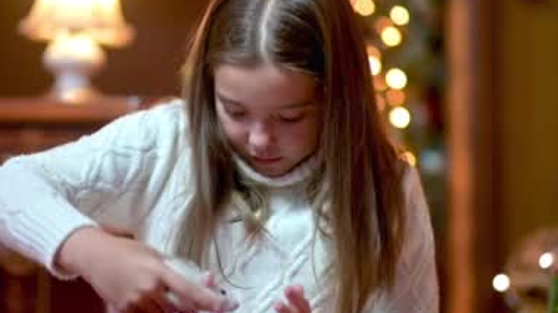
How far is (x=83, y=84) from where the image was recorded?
107 inches

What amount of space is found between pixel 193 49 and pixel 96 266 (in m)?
0.35

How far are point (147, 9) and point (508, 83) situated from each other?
1556 millimetres

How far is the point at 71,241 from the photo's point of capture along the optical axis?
1507 millimetres

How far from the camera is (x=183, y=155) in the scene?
5.86ft

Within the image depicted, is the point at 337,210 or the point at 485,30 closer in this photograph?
the point at 337,210

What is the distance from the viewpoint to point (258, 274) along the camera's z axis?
1764mm

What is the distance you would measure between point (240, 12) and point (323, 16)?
97mm

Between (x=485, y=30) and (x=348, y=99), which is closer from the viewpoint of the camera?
(x=348, y=99)

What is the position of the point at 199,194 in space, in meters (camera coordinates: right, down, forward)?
(-0.10, 0.05, 1.73)

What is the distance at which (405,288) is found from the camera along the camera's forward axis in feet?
5.61

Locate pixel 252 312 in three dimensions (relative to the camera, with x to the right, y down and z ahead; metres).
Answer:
(-0.03, 0.19, 1.75)

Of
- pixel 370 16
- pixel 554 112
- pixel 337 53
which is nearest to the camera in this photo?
pixel 337 53

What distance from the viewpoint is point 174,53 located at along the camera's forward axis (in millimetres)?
3117

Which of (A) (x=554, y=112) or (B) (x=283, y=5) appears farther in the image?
(A) (x=554, y=112)

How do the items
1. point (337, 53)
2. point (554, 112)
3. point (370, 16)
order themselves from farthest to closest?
1. point (554, 112)
2. point (370, 16)
3. point (337, 53)

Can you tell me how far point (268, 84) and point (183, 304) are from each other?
0.96 feet

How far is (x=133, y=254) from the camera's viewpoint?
4.65 ft

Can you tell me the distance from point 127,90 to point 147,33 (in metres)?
0.13

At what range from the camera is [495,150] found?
4327mm

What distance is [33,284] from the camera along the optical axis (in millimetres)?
2395

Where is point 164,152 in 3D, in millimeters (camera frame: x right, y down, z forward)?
(-142, -5, 1787)

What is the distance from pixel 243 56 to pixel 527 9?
280 centimetres
